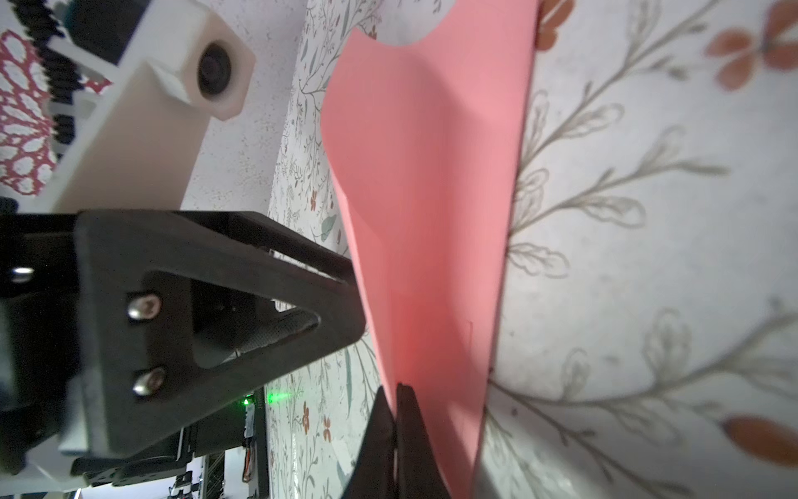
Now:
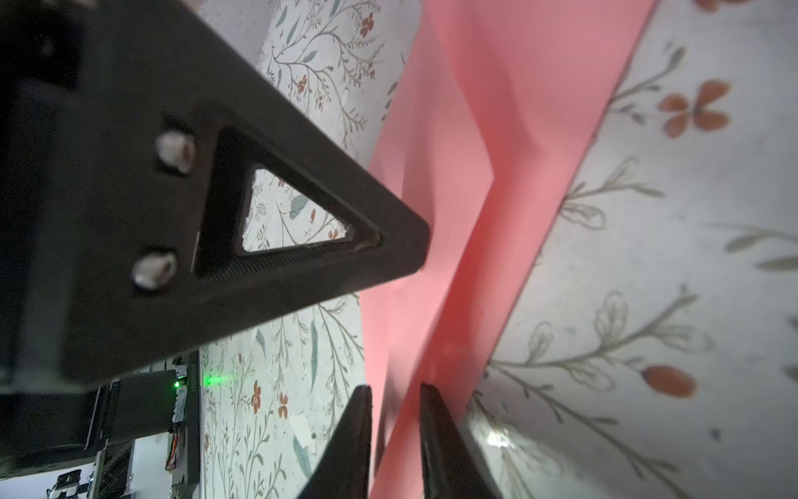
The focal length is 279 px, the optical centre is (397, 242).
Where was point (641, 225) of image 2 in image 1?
[699, 216]
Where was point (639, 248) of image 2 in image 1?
[700, 248]
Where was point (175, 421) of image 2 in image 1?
[246, 436]
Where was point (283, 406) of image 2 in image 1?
[327, 429]
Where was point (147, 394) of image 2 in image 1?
[222, 412]
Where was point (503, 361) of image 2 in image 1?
[532, 396]
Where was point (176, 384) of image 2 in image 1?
[245, 402]
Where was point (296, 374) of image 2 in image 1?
[335, 398]
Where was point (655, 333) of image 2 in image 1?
[738, 368]
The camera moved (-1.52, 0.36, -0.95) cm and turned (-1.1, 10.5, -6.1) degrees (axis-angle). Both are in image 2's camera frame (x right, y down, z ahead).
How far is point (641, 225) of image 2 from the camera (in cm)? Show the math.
In image 1: (699, 216)
Lens distortion: small
With the camera's turn undone = (699, 216) rotated by (1.1, -10.5, 6.1) degrees = (607, 240)
Disparity in x = 607 - 641 = -34 px
Pixels from centre = 607 - 397 = 210 px
Depth = (focal length * move right - pixels from centre * move ahead) / disparity = (279 * (-1.52) - 210 * (-0.95)) / (-34) = (-424.08 - (-199.5)) / (-34) = -224.58 / (-34) = 6.6 cm
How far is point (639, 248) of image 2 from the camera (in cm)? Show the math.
In image 1: (700, 248)
Lens distortion: small
With the camera's turn undone = (700, 248) rotated by (1.1, -10.5, 6.1) degrees = (604, 267)
Disparity in x = 604 - 639 = -35 px
Pixels from centre = 604 - 397 = 207 px
Depth = (focal length * move right - pixels from centre * move ahead) / disparity = (279 * (-1.52) - 207 * (-0.95)) / (-35) = (-424.08 - (-196.65)) / (-35) = -227.43 / (-35) = 6.5 cm
